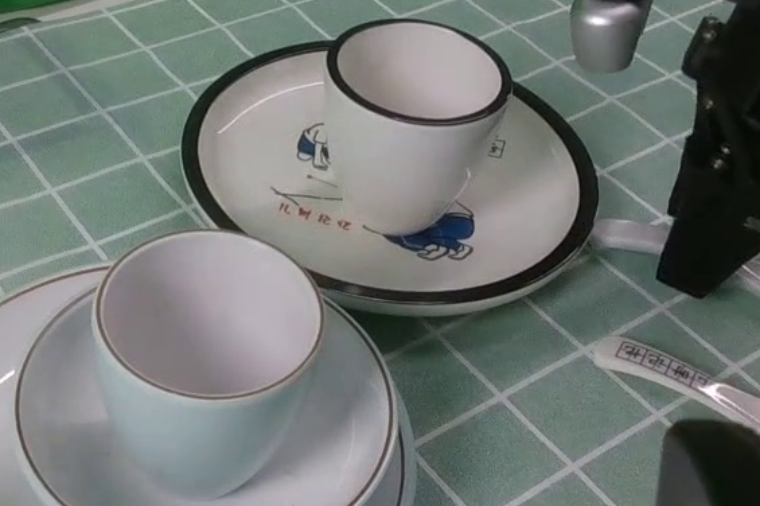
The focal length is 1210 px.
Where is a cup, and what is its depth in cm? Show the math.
Position in the image: (206, 310)
Opposite edges: (208, 230), (208, 498)
Span in pixels = 498 - 230 = 268 px
Real span ≈ 8.9 cm
Depth = focal length × real span / span in pixels = 1210 × 8.9 / 268 = 40.2 cm
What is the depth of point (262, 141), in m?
0.577
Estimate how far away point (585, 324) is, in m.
0.518
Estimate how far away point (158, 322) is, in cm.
39.7
